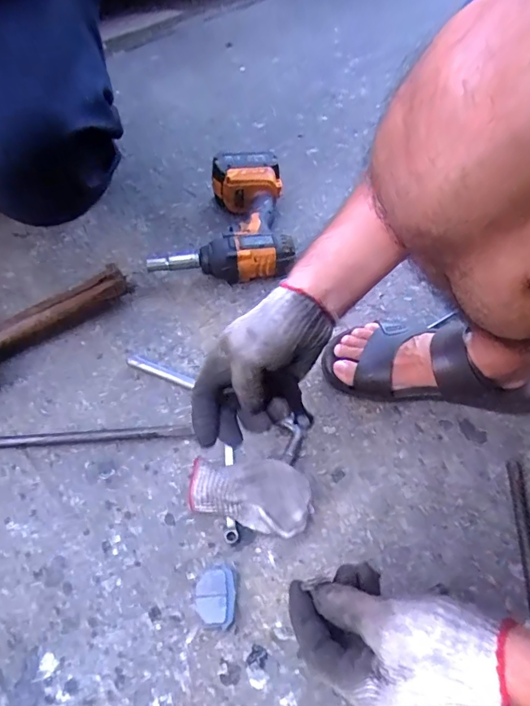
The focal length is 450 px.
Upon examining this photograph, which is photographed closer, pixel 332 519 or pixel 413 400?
pixel 332 519

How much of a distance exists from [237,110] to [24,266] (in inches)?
23.46

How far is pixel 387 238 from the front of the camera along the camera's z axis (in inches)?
15.22

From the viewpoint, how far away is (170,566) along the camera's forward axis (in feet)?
1.43

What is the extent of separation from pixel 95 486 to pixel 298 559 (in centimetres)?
22.5

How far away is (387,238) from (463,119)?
0.662 feet

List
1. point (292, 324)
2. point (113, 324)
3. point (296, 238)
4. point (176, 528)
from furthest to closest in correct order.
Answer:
1. point (296, 238)
2. point (113, 324)
3. point (176, 528)
4. point (292, 324)

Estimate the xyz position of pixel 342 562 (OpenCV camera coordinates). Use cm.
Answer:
(7.6, 20.6, 44.5)

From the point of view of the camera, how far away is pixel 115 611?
0.41 metres

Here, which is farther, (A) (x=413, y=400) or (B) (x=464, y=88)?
(A) (x=413, y=400)

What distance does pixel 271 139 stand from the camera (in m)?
0.97

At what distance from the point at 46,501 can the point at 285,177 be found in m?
0.66

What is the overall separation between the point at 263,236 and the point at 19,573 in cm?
50.1

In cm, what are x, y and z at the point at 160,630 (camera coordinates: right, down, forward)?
(-9.3, 24.8, 40.5)

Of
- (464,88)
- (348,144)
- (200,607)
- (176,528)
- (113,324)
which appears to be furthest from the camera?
(348,144)

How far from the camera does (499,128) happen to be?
176 millimetres

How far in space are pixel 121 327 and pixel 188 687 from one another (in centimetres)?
41.8

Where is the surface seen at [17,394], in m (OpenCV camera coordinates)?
(-0.304, 0.051, 0.554)

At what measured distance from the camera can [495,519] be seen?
0.48 m

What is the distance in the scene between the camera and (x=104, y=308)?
629 millimetres

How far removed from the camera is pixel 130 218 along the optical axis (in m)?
0.78

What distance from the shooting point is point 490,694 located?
0.25m
